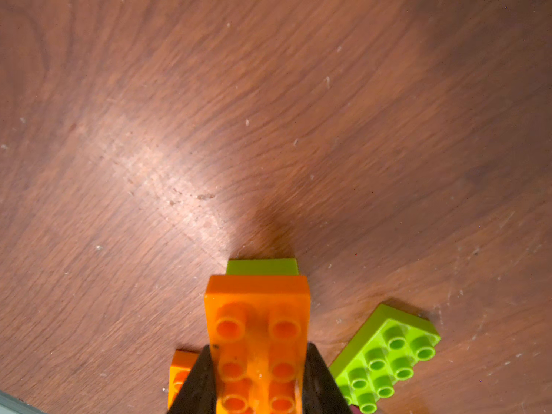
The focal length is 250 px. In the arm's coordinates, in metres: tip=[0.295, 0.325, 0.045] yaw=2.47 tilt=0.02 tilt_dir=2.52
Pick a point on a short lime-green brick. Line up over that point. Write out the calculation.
Short lime-green brick: pixel (261, 266)
Where the gripper would land: (264, 360)
Error right in the picture ≈ -0.001 m
Error up in the picture ≈ 0.021 m
Picture right, in the arm's axes = (cos(yaw), sin(yaw)) = (cos(2.47), sin(2.47)) = (-0.783, 0.622)
Picture up, in the arm's axes = (-sin(yaw), cos(yaw)) = (-0.622, -0.783)
Move = error right × picture right + error up × picture up = -0.001 × (-0.783, 0.622) + 0.021 × (-0.622, -0.783) = (-0.012, -0.017) m
New position = tip + move = (0.295, 0.325) + (-0.012, -0.017) = (0.283, 0.308) m
Distance to move = √((-0.012)² + (-0.017)²) = 0.021 m
Lined up already (within 0.02 m)? 0.021 ≥ 0.02, so no
